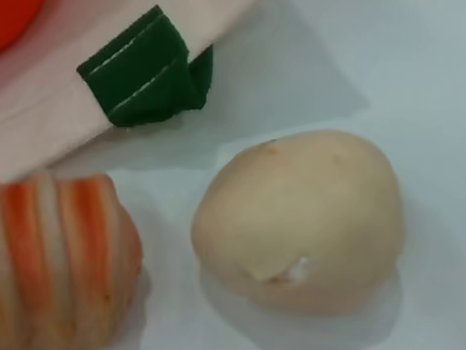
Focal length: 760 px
- measured depth of the green strap: 10 inches
